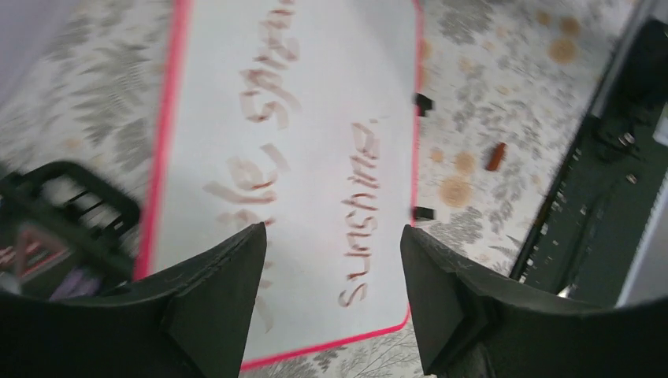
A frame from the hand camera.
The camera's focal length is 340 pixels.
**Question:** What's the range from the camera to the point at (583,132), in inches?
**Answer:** 18.1 inches

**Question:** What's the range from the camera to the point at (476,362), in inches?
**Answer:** 2.7 inches

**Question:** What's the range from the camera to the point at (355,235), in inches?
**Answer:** 13.1 inches

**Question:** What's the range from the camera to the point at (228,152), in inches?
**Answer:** 9.3 inches

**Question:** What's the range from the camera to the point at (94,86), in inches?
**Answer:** 18.3 inches

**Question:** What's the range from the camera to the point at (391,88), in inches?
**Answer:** 15.5 inches

